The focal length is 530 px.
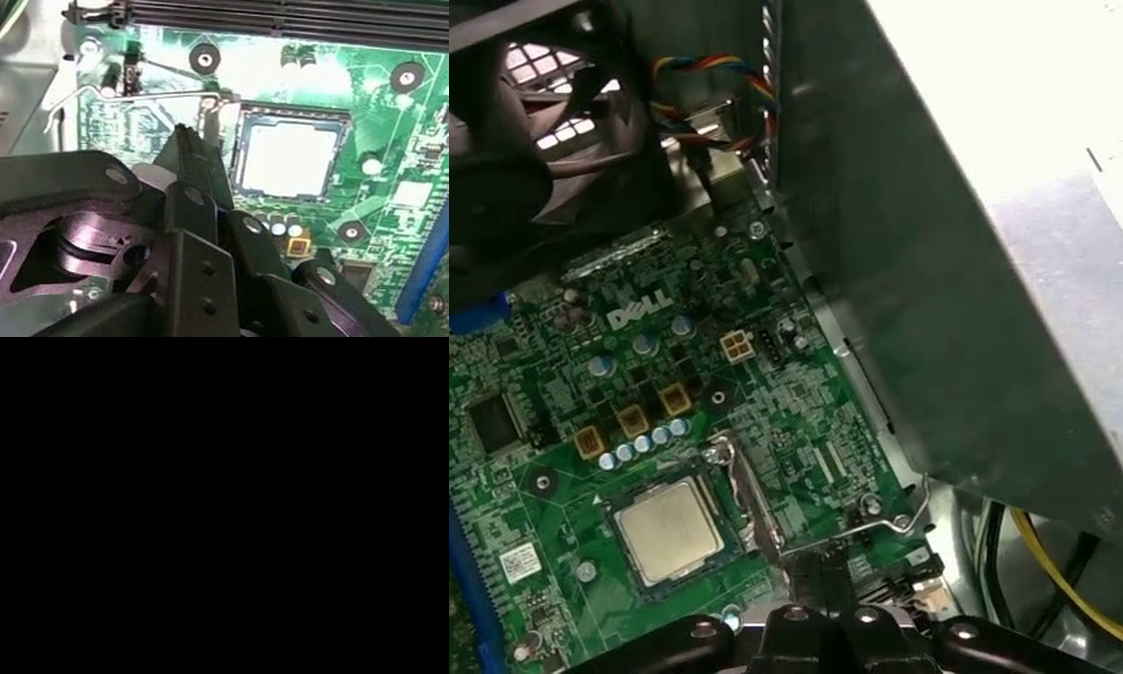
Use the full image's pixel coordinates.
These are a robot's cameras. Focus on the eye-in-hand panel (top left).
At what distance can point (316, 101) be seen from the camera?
0.695ft

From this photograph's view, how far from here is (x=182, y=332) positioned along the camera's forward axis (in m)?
0.075

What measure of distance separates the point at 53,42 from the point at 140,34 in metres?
0.038

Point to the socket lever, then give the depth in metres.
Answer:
(164, 95), 0.208 metres

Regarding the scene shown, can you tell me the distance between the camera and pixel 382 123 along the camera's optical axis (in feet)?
0.716

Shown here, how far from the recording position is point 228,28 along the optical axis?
19.0cm

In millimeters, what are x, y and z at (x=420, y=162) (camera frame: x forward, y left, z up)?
(229, -80, 2)

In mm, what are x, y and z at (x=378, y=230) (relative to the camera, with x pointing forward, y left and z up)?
(248, -69, -29)

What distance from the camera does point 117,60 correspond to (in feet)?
0.655

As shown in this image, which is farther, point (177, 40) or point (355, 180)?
point (355, 180)

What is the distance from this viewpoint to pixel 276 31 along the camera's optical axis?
19.0 centimetres

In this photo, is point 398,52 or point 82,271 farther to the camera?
point 398,52

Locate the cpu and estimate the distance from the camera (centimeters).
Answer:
(290, 157), 21.9 centimeters

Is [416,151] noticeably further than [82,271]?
Yes

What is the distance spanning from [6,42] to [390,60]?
5.81 inches

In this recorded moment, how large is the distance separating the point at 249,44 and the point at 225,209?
0.085 m

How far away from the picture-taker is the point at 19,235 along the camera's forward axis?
3.65 inches

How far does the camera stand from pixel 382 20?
0.191 metres

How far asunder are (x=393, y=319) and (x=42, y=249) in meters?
0.220
